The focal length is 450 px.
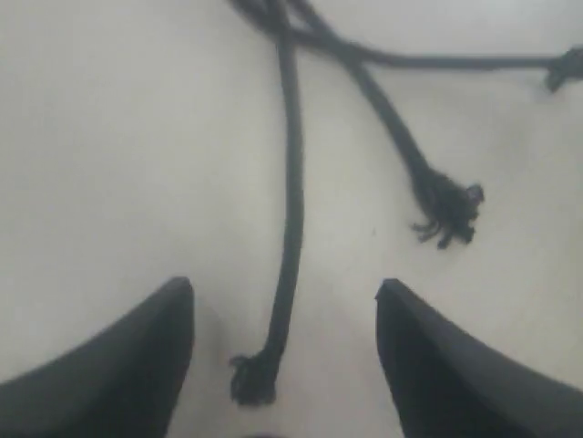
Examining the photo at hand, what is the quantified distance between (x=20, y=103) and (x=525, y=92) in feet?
0.716

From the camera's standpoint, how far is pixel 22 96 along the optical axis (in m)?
0.168

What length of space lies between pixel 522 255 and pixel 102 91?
0.602 feet

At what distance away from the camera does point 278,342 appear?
0.161m

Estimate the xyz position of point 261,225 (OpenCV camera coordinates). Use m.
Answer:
(-0.011, 0.010, 0.172)

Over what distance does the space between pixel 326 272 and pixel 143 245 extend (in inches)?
2.70

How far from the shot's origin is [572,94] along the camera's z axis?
22.3 centimetres

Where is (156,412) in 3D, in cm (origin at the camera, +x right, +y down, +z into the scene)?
(-2.7, 4.3, 9.2)

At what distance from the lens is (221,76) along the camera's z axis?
18.7cm

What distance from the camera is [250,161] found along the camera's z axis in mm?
179

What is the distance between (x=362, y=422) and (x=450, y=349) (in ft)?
0.311

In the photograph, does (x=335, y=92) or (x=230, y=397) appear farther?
(x=335, y=92)

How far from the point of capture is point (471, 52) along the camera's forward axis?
8.58 inches

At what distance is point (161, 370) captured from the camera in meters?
0.094

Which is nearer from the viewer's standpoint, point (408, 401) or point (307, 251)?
point (408, 401)

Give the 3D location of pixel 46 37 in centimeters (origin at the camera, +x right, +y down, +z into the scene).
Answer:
(-9.5, -6.2, 17.6)

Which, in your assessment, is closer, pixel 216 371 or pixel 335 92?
pixel 216 371

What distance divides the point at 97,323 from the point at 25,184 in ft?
0.182

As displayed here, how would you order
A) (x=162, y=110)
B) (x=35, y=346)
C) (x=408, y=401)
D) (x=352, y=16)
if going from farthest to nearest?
(x=352, y=16) > (x=162, y=110) > (x=35, y=346) > (x=408, y=401)

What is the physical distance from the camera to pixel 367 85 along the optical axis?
20.0 cm

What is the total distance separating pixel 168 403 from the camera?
0.328 feet

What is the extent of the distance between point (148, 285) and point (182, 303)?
5.7 cm

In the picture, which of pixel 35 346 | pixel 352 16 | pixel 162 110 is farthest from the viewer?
pixel 352 16
